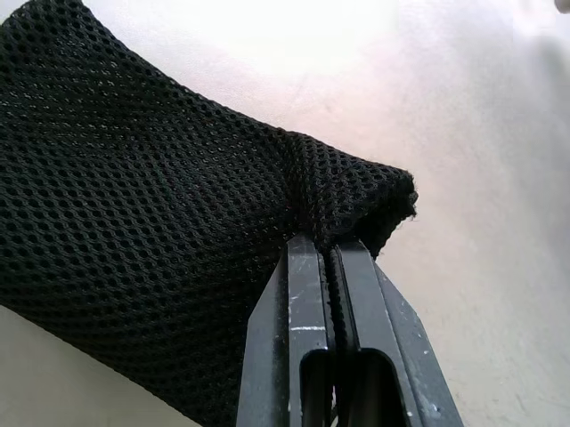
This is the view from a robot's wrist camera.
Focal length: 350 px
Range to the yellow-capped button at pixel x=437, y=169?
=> Not in the image
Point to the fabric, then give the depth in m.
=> x=160, y=214, 0.098 m
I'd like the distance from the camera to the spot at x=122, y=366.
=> 0.088 m
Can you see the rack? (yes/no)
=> No
